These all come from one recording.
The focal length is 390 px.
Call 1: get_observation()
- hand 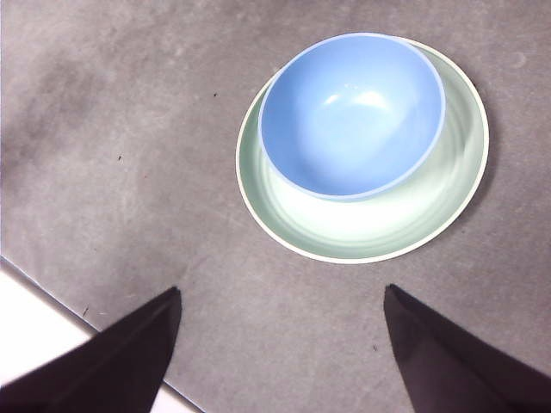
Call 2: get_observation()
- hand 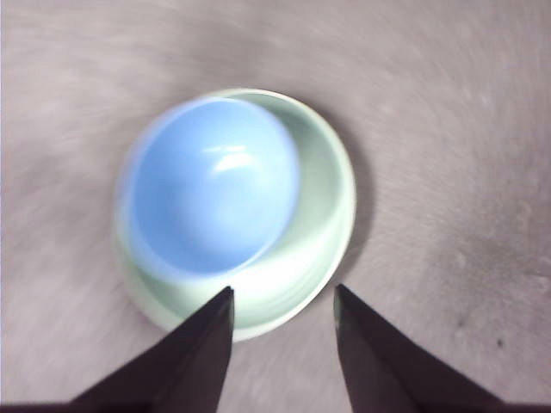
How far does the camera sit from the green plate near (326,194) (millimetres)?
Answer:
Approximately 292 mm.
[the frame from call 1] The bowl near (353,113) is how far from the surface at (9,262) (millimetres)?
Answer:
Approximately 391 mm.
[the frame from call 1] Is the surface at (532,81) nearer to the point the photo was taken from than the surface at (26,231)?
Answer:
Yep.
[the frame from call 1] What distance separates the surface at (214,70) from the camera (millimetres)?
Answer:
Approximately 415 mm.
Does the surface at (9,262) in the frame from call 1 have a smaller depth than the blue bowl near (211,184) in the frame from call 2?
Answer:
Nope.
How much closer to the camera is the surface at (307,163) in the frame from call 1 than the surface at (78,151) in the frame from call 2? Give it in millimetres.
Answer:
68 mm.
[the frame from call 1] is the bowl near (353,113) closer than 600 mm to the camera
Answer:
Yep.
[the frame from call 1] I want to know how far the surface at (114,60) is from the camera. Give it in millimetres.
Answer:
Approximately 464 mm.
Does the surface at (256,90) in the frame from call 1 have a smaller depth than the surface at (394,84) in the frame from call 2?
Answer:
Nope.
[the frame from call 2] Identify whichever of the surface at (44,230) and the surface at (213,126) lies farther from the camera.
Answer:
The surface at (44,230).
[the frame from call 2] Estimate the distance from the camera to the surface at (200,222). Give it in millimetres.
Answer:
Approximately 320 mm.
